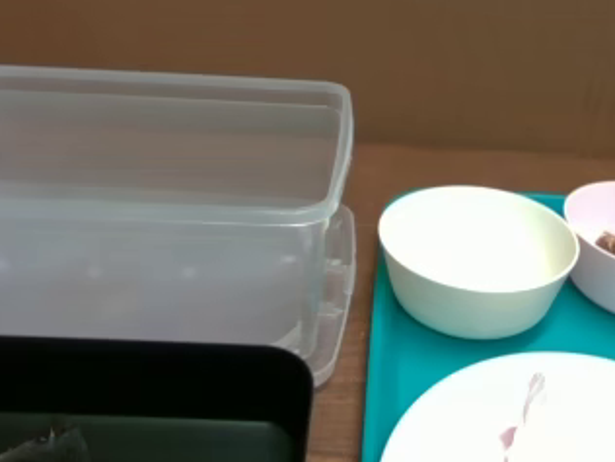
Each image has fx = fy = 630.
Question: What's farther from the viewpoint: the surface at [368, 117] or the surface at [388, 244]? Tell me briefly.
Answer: I think the surface at [368, 117].

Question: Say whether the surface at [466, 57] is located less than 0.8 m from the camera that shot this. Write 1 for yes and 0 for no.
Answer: 1

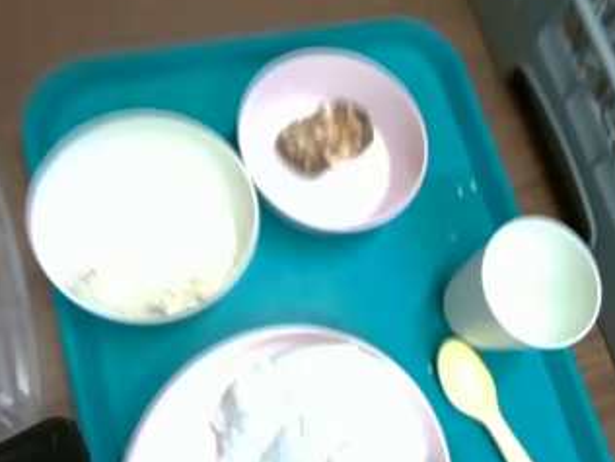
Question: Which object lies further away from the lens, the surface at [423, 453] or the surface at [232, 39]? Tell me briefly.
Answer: The surface at [232, 39] is the farther one.

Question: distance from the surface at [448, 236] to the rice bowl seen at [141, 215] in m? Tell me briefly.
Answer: About 0.204 m.

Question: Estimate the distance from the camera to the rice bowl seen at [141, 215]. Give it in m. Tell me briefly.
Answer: Close to 0.399 m.

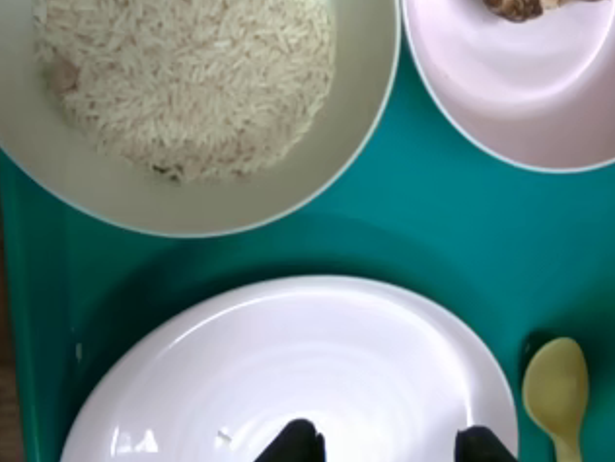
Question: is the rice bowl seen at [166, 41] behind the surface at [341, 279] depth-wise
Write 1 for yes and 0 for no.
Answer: 0

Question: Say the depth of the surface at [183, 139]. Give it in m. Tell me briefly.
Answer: Close to 0.210 m.

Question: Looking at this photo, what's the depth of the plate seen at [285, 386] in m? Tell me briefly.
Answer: Depth: 0.264 m.

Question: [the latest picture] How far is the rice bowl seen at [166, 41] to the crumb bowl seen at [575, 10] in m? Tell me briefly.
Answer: The distance is about 0.150 m.

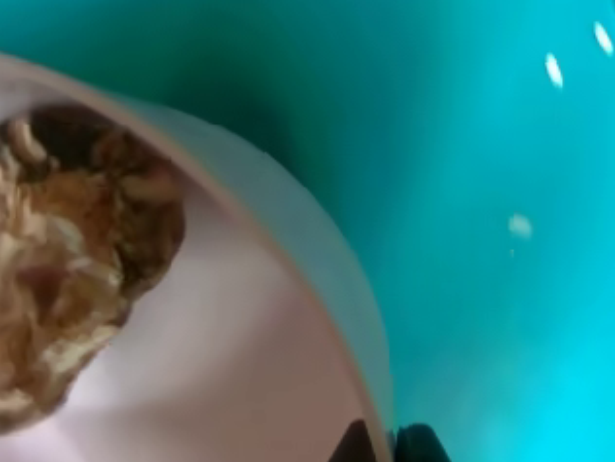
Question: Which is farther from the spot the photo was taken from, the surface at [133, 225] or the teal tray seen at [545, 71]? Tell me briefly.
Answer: Looks like the teal tray seen at [545, 71].

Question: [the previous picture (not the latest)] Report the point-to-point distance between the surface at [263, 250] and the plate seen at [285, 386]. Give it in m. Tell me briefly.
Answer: Estimated: 0.059 m.

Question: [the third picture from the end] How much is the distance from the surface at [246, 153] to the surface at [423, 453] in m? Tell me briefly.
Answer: Estimated: 0.213 m.

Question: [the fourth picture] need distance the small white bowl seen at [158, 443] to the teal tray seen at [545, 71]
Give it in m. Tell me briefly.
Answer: Estimated: 0.112 m.

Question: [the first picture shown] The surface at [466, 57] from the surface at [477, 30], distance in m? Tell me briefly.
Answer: 0.026 m

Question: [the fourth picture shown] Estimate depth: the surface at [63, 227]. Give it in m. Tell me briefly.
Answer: The camera is 0.102 m from the surface at [63, 227].

